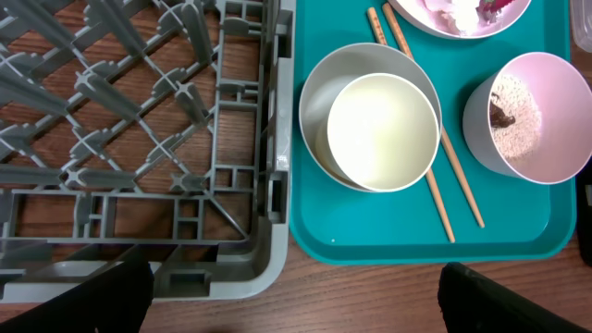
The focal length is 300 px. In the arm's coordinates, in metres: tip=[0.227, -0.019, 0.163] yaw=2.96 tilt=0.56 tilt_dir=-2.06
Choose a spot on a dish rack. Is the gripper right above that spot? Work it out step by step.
Dish rack: at (231, 277)
Spot straight below the gripper: (270, 238)
Gap right in the picture: about -0.021 m
Gap up in the picture: about -0.022 m
Picture right, in the arm's axes = (cos(yaw), sin(yaw)) = (cos(2.96), sin(2.96)) = (-0.984, 0.181)
Picture up, in the arm's axes = (-sin(yaw), cos(yaw)) = (-0.181, -0.984)
Move = gap right * picture right + gap up * picture up = -0.021 * (-0.984, 0.181) + (-0.022) * (-0.181, -0.984) = (0.025, 0.018) m
Goal = tip + move = (0.227, -0.019) + (0.025, 0.018) = (0.252, -0.001) m
Length of the move = sqrt(0.025^2 + 0.018^2) = 0.031 m
Lined up (within 0.02 m)? 0.031 >= 0.02, so no
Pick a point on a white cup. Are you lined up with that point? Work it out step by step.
White cup: at (379, 133)
Spot straight below the gripper: (270, 238)
Gap right in the picture: about 0.071 m
Gap up in the picture: about 0.064 m
Picture right, in the arm's axes = (cos(yaw), sin(yaw)) = (cos(2.96), sin(2.96)) = (-0.984, 0.181)
Picture up, in the arm's axes = (-sin(yaw), cos(yaw)) = (-0.181, -0.984)
Move = gap right * picture right + gap up * picture up = 0.071 * (-0.984, 0.181) + 0.064 * (-0.181, -0.984) = (-0.081, -0.050) m
Goal = tip + move = (0.227, -0.019) + (-0.081, -0.050) = (0.146, -0.069) m
Length of the move = sqrt((-0.081)^2 + (-0.050)^2) = 0.095 m
Lined up (within 0.02 m)? 0.095 >= 0.02, so no
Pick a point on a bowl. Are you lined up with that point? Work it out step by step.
Bowl: at (558, 157)
Spot straight below the gripper: (270, 238)
Gap right in the picture: about 0.285 m
Gap up in the picture: about 0.059 m
Picture right, in the arm's axes = (cos(yaw), sin(yaw)) = (cos(2.96), sin(2.96)) = (-0.984, 0.181)
Picture up, in the arm's axes = (-sin(yaw), cos(yaw)) = (-0.181, -0.984)
Move = gap right * picture right + gap up * picture up = 0.285 * (-0.984, 0.181) + 0.059 * (-0.181, -0.984) = (-0.291, -0.006) m
Goal = tip + move = (0.227, -0.019) + (-0.291, -0.006) = (-0.064, -0.025) m
Length of the move = sqrt((-0.291)^2 + (-0.006)^2) = 0.291 m
Lined up (within 0.02 m)? 0.291 >= 0.02, so no
